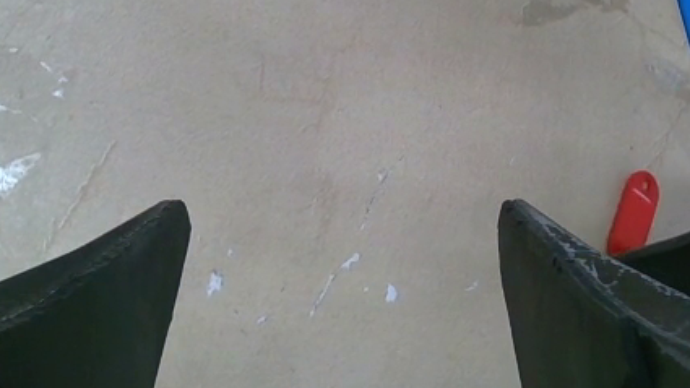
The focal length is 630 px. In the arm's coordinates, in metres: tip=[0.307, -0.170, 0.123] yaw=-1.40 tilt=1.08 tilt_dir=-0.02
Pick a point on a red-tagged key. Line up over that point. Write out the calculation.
Red-tagged key: at (637, 208)
Going straight down, the gripper lands at: (263, 229)
Gap right in the picture ≈ 0.177 m
Gap up in the picture ≈ 0.010 m
Picture right, in the arm's axes = (cos(yaw), sin(yaw)) = (cos(-1.40), sin(-1.40)) = (0.170, -0.985)
Picture up, in the arm's axes = (-sin(yaw), cos(yaw)) = (0.985, 0.170)
Move = gap right × picture right + gap up × picture up = 0.177 × (0.170, -0.985) + 0.010 × (0.985, 0.170) = (0.040, -0.173) m
Goal = tip + move = (0.307, -0.170) + (0.040, -0.173) = (0.347, -0.343) m
Distance to move = √(0.040² + (-0.173)²) = 0.178 m
Lined up already (within 0.02 m)? 0.178 ≥ 0.02, so no
